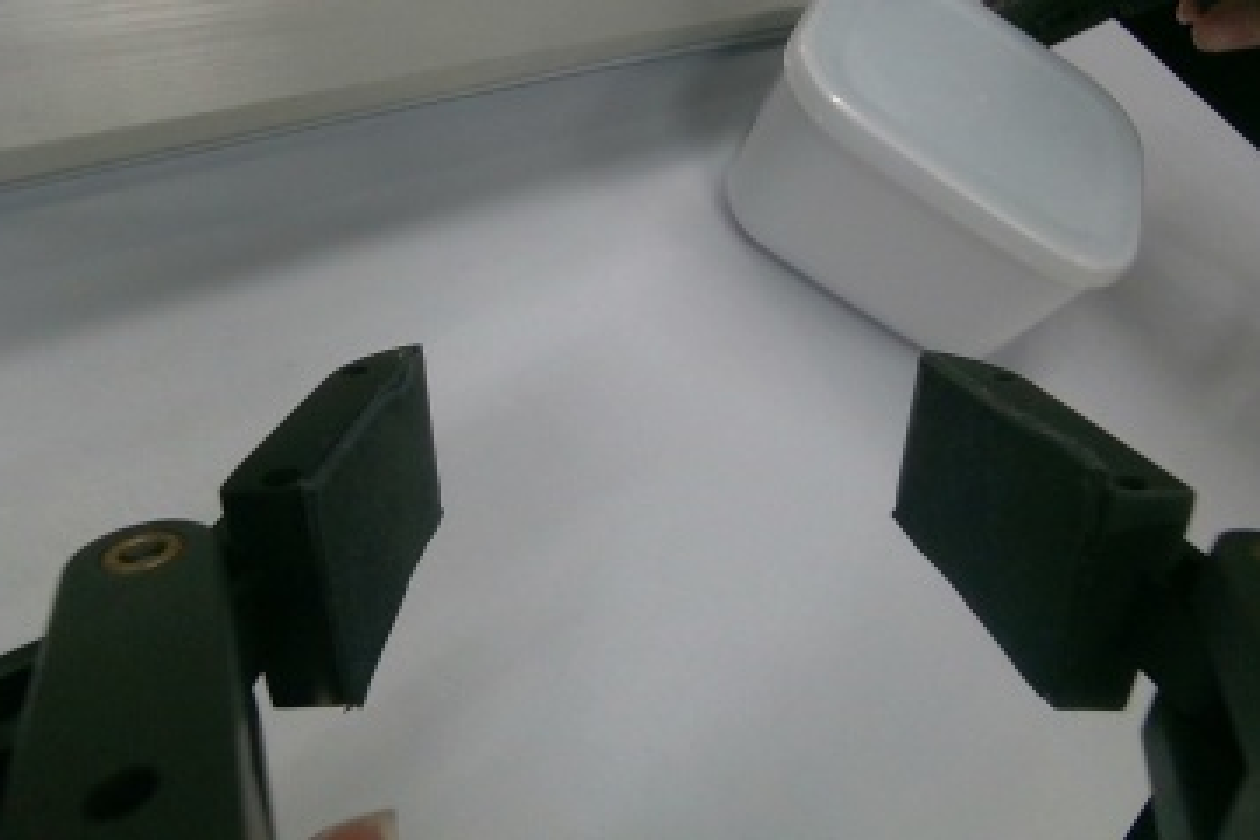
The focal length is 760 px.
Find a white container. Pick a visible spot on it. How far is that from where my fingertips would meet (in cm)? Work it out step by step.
Where the fingertips would meet: at (653, 387), depth ≈ 10.8 cm
White container: at (936, 176), depth ≈ 22.2 cm
Forward = object depth − fingertip depth = 22.2 − 10.8 = 11.4 cm
Right of the fingertips ≈ 8.8 cm
Down from the fingertips ≈ -6.7 cm
Distance = √(forward² + right² + down²) = √(11.4² + 8.8² + (-6.7)²) = 15.9 cm
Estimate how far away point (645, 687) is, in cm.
18.1
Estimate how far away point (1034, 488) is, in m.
0.085
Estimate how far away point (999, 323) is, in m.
0.252
